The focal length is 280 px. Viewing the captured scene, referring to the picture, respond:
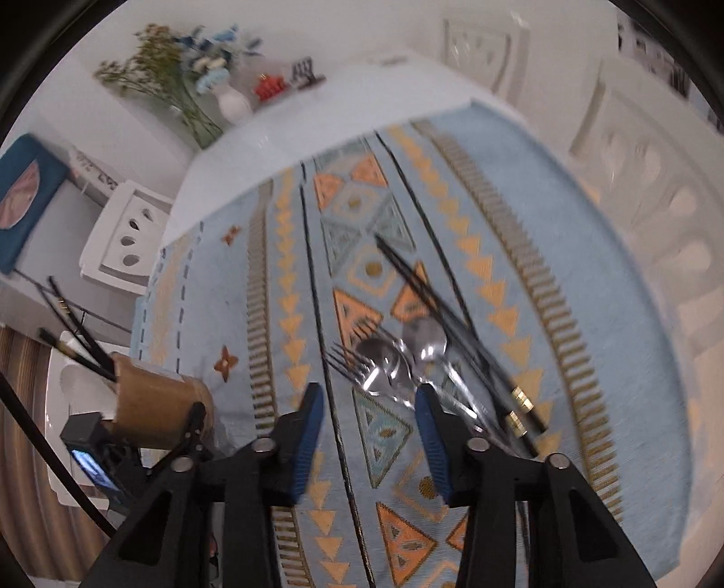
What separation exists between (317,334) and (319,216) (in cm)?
15.4

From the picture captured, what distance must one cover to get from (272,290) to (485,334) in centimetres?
22.8

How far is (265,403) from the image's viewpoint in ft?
0.840

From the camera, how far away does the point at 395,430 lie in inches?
8.21

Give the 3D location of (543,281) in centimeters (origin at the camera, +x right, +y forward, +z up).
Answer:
(15.7, 20.5, 3.4)

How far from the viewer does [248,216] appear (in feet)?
1.252

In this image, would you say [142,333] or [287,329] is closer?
[287,329]

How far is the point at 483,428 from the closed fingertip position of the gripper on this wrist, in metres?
0.114

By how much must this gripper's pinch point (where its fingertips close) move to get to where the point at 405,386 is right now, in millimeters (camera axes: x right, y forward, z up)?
(32, 90, -17)

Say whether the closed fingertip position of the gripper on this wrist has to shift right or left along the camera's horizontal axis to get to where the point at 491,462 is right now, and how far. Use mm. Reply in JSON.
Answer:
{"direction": "right", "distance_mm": 35}

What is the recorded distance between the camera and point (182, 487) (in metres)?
0.054

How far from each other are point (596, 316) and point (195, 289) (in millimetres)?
490

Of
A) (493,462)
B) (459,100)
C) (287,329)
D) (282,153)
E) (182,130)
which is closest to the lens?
(493,462)

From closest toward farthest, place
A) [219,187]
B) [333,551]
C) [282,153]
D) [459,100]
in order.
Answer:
1. [333,551]
2. [459,100]
3. [282,153]
4. [219,187]

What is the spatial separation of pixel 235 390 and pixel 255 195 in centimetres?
32.1

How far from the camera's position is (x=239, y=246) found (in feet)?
1.175

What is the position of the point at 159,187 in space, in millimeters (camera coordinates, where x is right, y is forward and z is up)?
(-692, 672, 451)

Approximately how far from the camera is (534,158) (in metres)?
0.248

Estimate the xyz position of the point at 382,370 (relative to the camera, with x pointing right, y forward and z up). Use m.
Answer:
(0.015, 0.230, -0.042)

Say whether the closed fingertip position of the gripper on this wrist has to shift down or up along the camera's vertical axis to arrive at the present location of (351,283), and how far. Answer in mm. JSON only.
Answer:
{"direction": "up", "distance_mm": 73}

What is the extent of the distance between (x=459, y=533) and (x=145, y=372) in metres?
0.314

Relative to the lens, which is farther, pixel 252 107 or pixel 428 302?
pixel 252 107

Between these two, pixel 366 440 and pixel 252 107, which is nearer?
pixel 366 440

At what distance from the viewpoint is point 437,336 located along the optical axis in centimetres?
22.4

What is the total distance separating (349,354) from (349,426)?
0.208 ft

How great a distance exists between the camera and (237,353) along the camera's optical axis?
290mm

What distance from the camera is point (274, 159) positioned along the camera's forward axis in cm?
45.2
